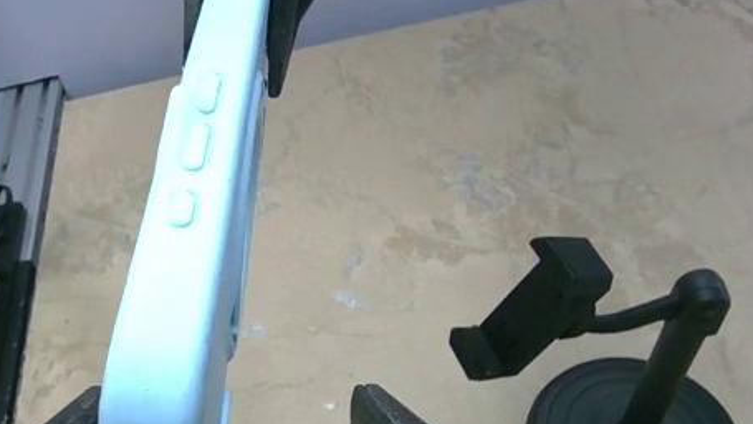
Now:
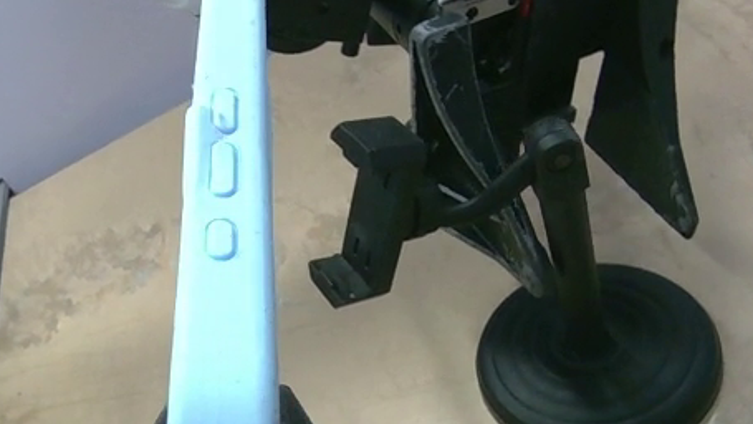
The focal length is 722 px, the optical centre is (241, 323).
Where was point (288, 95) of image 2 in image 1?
[381, 87]
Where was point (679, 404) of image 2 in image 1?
out of view
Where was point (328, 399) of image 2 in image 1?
hidden
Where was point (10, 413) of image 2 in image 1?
[56, 338]
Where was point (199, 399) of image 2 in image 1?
moved
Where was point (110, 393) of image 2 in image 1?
hidden
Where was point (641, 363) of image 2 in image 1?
out of view
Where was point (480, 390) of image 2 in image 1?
out of view
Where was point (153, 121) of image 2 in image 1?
hidden
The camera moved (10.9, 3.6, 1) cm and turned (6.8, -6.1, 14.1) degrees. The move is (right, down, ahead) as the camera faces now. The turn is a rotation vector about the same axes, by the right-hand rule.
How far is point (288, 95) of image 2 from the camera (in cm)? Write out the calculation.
Same point in image 1: (381, 87)
Lens distortion: small
Without the rotation = (381, 87) rotated by (-6.8, 6.1, -14.1) degrees = (404, 138)
Parallax in x = 404 - 288 = 116 px
Pixels from centre = 404 - 241 = 163 px
Depth = (focal length * move right - pixels from centre * move ahead) / parallax = (722 * 10.9 - 163 * 1) / 116 = (7869.8 - 163) / 116 = 7706.8 / 116 = 66.4 cm
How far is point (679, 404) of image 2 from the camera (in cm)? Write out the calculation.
Same point in image 1: out of view, so can't triangulate
Depth ≈ 32.2 cm
